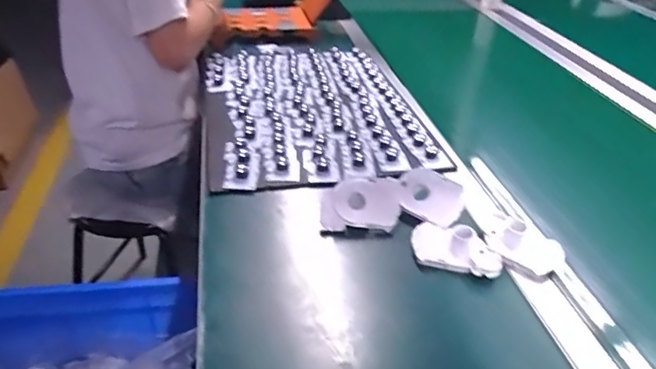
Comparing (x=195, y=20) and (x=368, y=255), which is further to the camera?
(x=195, y=20)

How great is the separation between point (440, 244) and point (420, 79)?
1072 mm

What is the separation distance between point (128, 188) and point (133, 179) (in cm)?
2.7

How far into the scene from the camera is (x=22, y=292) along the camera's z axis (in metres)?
0.719

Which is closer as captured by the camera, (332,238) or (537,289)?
(537,289)

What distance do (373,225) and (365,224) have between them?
0.035ft

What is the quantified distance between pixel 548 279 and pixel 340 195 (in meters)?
0.266

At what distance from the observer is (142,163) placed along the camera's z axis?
99.3 centimetres

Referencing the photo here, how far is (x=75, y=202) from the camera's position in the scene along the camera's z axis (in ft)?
3.620

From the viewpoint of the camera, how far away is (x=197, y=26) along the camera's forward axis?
91.5 centimetres

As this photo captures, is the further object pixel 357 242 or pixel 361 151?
pixel 361 151

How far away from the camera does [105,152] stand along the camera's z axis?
98.8 centimetres

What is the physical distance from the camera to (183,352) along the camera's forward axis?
0.648 m

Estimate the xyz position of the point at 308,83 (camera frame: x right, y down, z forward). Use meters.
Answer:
(-0.036, -0.191, 0.936)

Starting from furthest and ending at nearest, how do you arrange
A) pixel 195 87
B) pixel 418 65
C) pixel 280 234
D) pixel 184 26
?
pixel 418 65 > pixel 195 87 > pixel 184 26 > pixel 280 234

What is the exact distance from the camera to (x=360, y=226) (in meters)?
0.618

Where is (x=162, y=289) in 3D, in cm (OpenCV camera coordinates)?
(-25.0, 15.9, 74.8)

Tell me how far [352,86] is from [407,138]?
197 millimetres

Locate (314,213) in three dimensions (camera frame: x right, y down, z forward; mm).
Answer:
(-18, 38, 638)

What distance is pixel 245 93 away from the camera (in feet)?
2.893

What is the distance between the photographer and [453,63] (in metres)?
1.548

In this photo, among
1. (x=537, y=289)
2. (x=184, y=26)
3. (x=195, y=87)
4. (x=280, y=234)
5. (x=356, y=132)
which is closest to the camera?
(x=537, y=289)

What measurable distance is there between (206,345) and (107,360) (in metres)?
0.401
